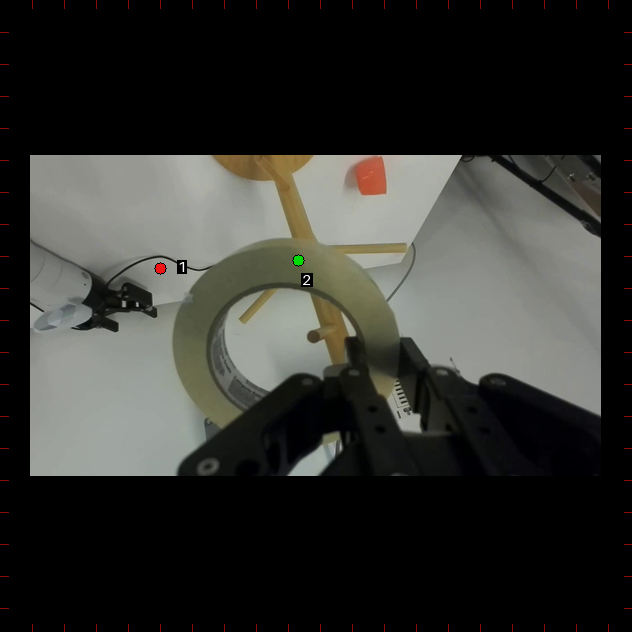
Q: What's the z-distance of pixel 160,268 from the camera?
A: 623 millimeters
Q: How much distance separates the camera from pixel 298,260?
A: 143 millimeters
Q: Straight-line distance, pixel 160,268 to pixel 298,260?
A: 564 millimeters
